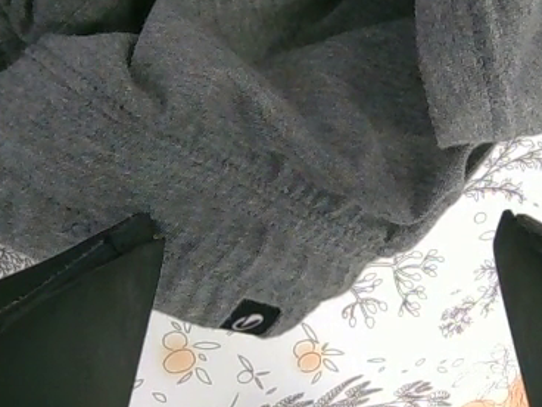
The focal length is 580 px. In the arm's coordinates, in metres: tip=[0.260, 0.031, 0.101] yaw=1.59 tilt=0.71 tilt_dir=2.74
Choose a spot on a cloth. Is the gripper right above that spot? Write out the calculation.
Cloth: at (254, 25)
Going straight down, the gripper lands at: (312, 211)
Gap right in the image ≈ -0.008 m
Gap up in the image ≈ 0.050 m
Image right, in the arm's axes = (cos(yaw), sin(yaw)) = (cos(1.59), sin(1.59)) = (-0.019, 1.000)
Image up, in the arm's axes = (-sin(yaw), cos(yaw)) = (-1.000, -0.019)
Move = gap right * image right + gap up * image up = -0.008 * (-0.019, 1.000) + 0.050 * (-1.000, -0.019) = (-0.050, -0.009) m
Target = tip + move = (0.260, 0.031) + (-0.050, -0.009) = (0.210, 0.022) m
Length of the move = sqrt((-0.050)^2 + (-0.009)^2) = 0.051 m
Lined up (within 0.02 m)? 0.051 >= 0.02, so no
